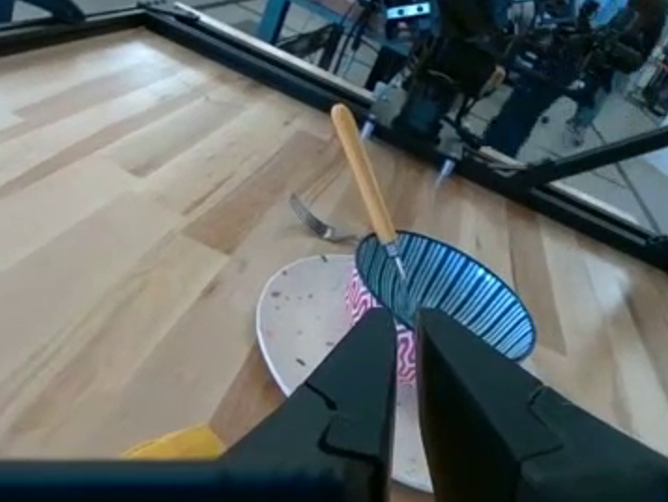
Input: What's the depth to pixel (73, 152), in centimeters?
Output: Roughly 45.3 cm.
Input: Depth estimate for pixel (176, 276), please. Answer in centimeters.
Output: Roughly 37.9 cm.
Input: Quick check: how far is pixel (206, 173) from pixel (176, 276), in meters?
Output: Roughly 0.151 m.
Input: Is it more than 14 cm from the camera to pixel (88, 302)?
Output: Yes.
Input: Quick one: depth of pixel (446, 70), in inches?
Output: Roughly 26.5 in.
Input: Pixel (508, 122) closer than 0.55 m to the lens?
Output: No.
